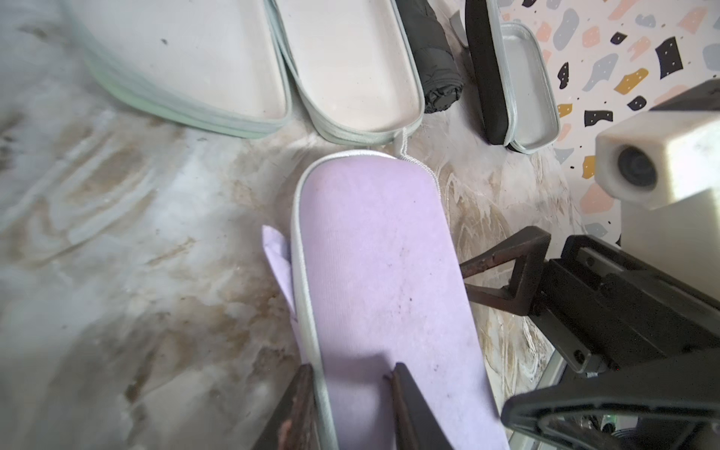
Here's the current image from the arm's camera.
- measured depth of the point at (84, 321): 8.4 centimeters
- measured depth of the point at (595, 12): 45.8 centimeters
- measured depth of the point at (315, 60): 17.0 centimeters
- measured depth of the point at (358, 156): 12.0 centimeters
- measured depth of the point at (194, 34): 12.0 centimeters
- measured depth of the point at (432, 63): 20.0 centimeters
